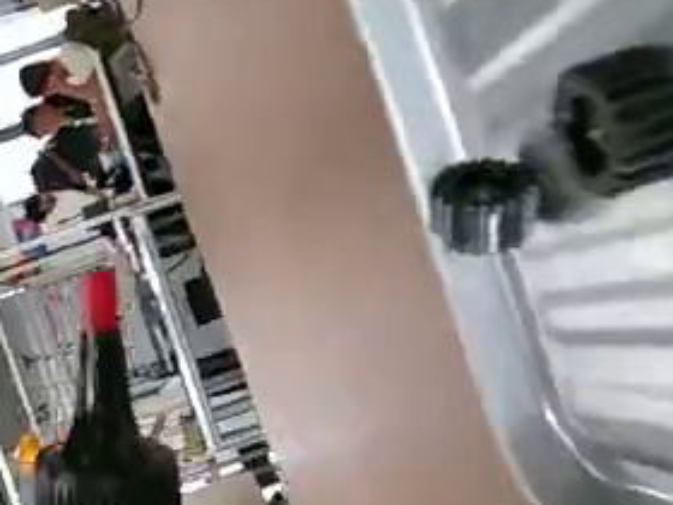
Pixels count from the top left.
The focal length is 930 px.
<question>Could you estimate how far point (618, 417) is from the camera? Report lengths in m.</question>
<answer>Point (618, 417) sits about 0.204 m away.</answer>
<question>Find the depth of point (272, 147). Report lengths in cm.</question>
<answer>About 50.4 cm.</answer>
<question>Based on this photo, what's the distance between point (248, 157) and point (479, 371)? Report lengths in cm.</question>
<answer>Just about 36.2 cm.</answer>
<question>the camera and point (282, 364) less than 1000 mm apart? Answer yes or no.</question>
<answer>Yes.</answer>
